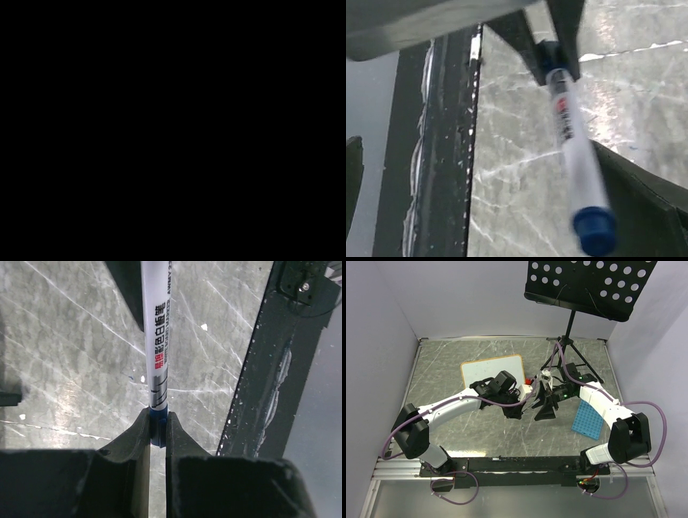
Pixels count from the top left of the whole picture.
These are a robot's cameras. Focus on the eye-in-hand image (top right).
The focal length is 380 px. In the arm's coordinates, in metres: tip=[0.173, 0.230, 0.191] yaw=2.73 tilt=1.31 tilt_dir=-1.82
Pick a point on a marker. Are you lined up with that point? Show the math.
Marker: at (574, 143)
Spot straight below the gripper: (603, 203)
Error right in the image: about 0.045 m (as if seen from straight overhead; perspective puts the point's pixel left of the landing spot)
Error up in the image: about -0.005 m (as if seen from straight overhead; perspective puts the point's pixel above the landing spot)
Image right, in the arm's axes = (cos(yaw), sin(yaw)) = (cos(2.73), sin(2.73)) = (-0.916, 0.400)
Image up, in the arm's axes = (-sin(yaw), cos(yaw)) = (-0.400, -0.916)
Move = error right * image right + error up * image up = 0.045 * (-0.916, 0.400) + (-0.005) * (-0.400, -0.916) = (-0.039, 0.023) m
Goal = tip + move = (0.173, 0.230) + (-0.039, 0.023) = (0.134, 0.253) m
Distance to move = sqrt((-0.039)^2 + 0.023^2) = 0.045 m
Lined up (within 0.02 m)? 0.045 >= 0.02, so no
